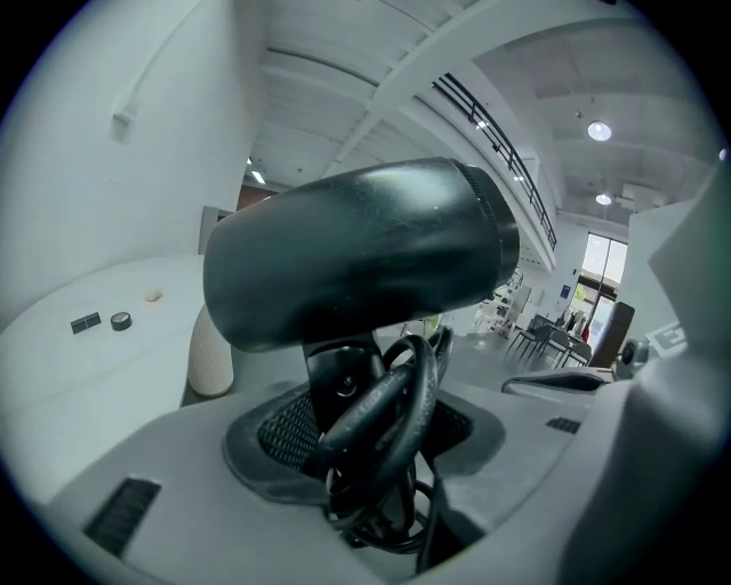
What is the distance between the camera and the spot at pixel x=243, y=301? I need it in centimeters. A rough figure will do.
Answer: 7 cm.
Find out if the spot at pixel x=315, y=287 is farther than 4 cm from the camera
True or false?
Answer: True.
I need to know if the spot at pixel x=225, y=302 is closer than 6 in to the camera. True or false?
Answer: True.
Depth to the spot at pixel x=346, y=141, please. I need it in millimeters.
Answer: 2201 mm.
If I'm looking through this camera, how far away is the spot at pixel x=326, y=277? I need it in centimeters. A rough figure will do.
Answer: 7 cm.
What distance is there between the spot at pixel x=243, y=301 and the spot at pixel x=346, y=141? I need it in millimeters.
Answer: 3221 mm.
